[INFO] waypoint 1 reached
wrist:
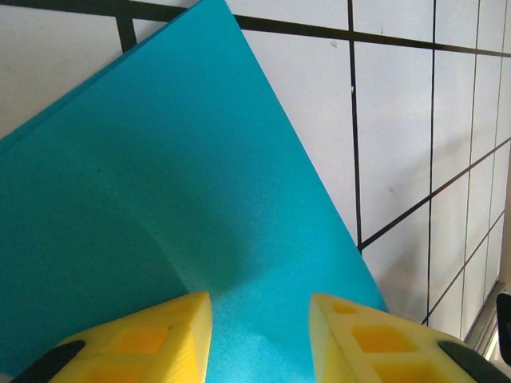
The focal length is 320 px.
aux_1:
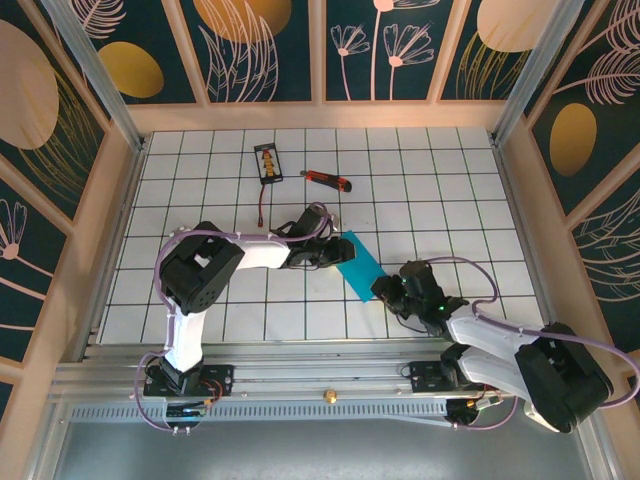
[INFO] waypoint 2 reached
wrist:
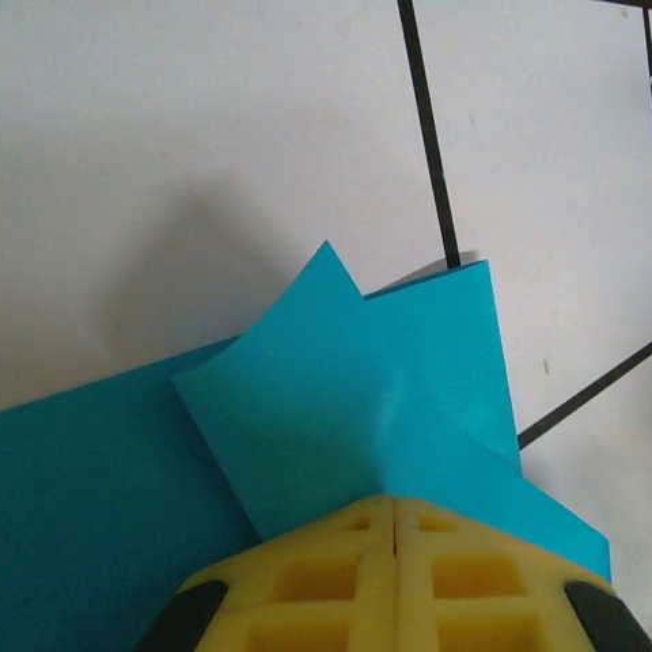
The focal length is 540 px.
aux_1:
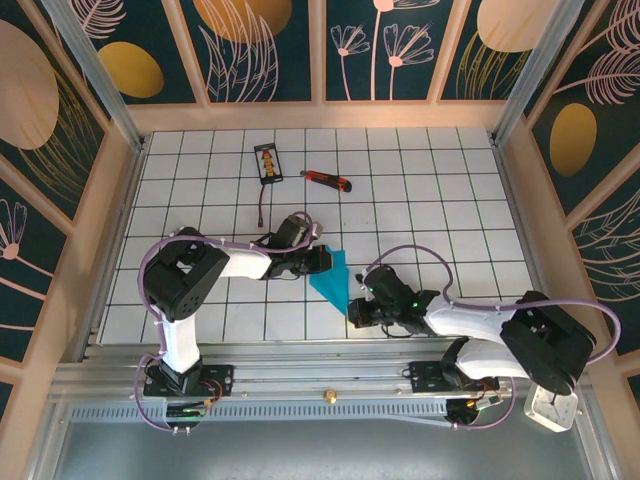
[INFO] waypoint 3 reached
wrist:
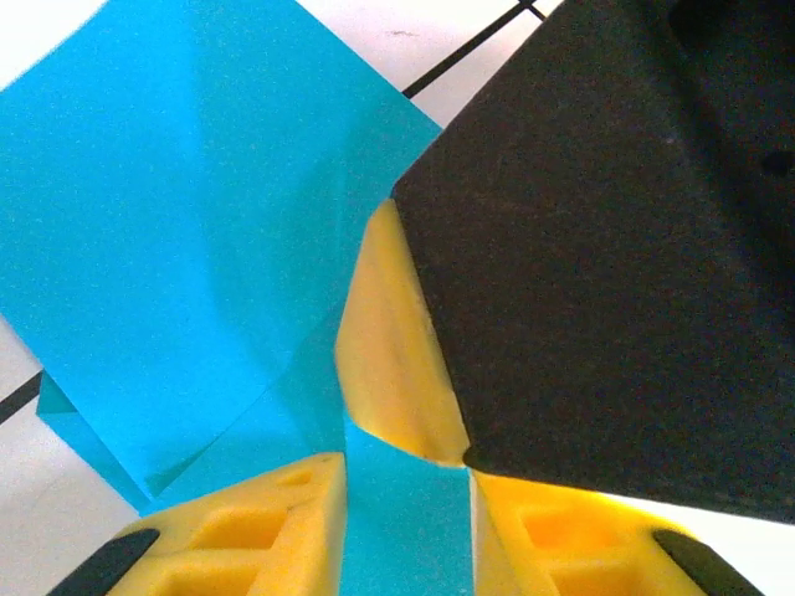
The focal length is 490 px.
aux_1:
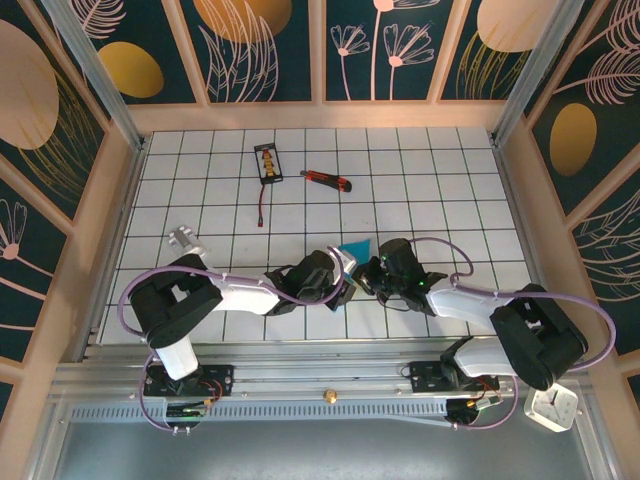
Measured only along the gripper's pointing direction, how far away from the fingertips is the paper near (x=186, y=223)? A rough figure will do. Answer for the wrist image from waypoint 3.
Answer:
6 cm.
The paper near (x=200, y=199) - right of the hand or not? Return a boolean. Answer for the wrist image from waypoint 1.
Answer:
False
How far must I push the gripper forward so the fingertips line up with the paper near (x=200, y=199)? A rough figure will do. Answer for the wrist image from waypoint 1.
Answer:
1 cm.
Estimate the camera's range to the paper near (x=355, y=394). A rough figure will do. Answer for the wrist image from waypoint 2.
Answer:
9 cm.
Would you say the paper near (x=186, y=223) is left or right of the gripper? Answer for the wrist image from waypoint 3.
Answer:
Left.
